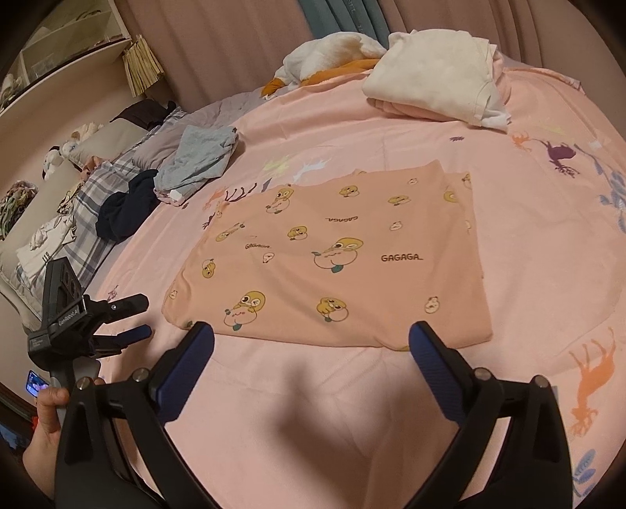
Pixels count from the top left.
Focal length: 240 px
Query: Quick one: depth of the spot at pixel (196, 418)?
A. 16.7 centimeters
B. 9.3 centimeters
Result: A.
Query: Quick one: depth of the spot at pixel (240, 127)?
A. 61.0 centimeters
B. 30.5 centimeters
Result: A.
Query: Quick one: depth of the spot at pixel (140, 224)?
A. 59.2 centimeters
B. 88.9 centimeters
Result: A.
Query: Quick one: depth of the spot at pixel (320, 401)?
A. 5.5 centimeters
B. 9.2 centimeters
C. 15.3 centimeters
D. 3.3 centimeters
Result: C.
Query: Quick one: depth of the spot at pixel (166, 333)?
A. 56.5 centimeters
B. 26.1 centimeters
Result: B.
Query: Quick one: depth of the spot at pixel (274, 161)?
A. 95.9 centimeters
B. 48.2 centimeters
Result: B.
